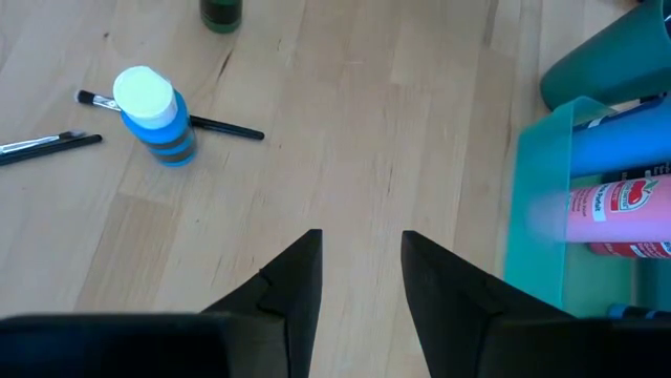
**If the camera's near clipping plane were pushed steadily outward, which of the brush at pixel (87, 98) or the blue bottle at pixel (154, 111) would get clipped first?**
the blue bottle

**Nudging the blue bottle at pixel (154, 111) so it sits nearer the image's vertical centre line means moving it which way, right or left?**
right

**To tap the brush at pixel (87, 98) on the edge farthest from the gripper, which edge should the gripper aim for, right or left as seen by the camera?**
left

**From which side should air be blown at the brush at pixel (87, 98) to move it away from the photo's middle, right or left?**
right

